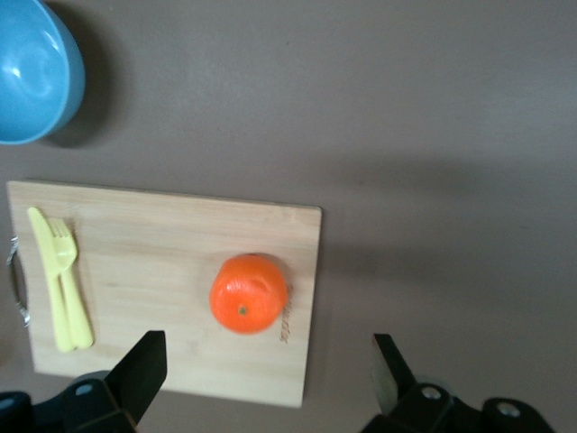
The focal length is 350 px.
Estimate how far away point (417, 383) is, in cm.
11.2
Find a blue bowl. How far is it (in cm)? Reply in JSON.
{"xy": [32, 67], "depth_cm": 33.0}
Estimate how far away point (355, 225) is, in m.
0.359
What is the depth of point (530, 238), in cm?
34.8
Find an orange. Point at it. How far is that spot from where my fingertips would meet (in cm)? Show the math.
Where the fingertips would meet: at (269, 352), depth ≈ 16.4 cm
Orange: at (248, 292), depth ≈ 31.2 cm
Ahead = object depth − fingertip depth = 31.2 − 16.4 = 14.8 cm
Right of the fingertips ≈ -2.8 cm
Down from the fingertips ≈ 0.2 cm
Distance = √(ahead² + right² + down²) = √(14.8² + (-2.8)² + 0.2²) = 15.1 cm
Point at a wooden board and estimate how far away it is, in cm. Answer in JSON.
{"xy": [153, 270], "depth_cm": 37.6}
